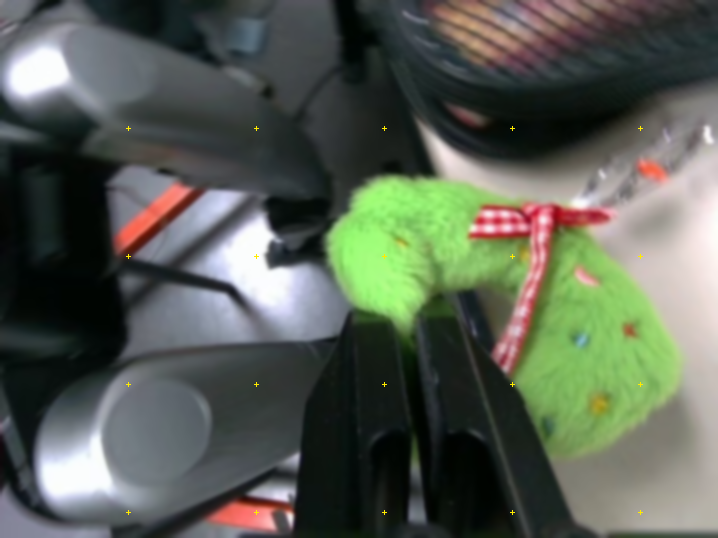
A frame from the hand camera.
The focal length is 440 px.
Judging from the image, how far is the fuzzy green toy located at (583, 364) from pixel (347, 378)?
60 mm

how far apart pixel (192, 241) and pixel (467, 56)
884 mm

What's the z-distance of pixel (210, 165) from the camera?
387 mm

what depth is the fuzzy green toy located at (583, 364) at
99 mm

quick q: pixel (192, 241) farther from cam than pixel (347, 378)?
yes

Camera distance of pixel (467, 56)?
139 mm

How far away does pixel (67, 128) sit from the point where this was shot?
278 mm

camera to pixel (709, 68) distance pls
131 mm

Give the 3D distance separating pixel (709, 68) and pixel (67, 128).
325 mm

